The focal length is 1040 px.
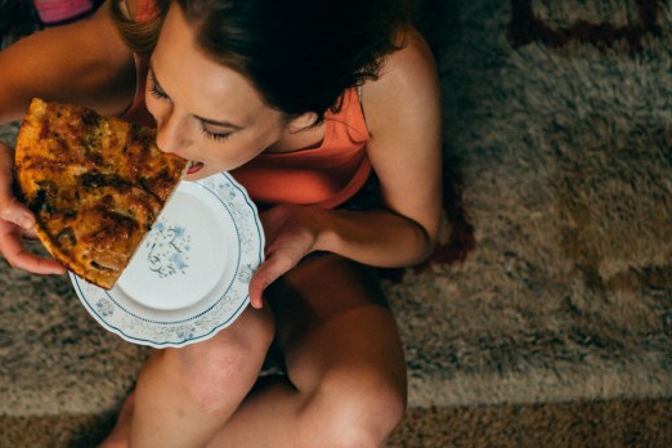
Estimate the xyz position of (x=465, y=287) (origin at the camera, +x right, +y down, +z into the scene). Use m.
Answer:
(0.21, 0.11, 1.76)

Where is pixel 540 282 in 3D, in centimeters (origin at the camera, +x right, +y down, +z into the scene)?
(34, 10, 177)

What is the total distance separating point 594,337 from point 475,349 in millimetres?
195

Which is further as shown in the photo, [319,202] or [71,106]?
[319,202]

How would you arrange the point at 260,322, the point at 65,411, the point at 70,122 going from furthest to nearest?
the point at 65,411, the point at 260,322, the point at 70,122

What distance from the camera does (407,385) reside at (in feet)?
5.29

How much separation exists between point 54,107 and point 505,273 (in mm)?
872

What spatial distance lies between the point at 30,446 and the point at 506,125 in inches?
37.9

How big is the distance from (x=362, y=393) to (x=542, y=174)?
59 centimetres

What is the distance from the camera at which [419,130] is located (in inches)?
53.4

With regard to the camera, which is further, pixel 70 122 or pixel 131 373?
pixel 131 373

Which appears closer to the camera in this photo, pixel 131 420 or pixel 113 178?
pixel 113 178

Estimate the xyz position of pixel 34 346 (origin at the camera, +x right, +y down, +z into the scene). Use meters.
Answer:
(-0.50, 0.20, 1.68)

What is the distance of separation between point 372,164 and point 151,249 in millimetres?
333

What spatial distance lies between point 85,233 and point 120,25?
0.25 metres

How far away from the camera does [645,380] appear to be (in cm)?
175

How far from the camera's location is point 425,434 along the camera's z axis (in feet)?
5.63

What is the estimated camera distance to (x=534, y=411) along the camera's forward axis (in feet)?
5.70

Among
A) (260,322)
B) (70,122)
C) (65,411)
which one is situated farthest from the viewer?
(65,411)

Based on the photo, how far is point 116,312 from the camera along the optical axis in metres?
1.29

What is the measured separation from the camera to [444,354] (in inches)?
68.3

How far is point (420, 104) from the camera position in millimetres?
1328

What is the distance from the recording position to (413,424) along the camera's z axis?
172 cm
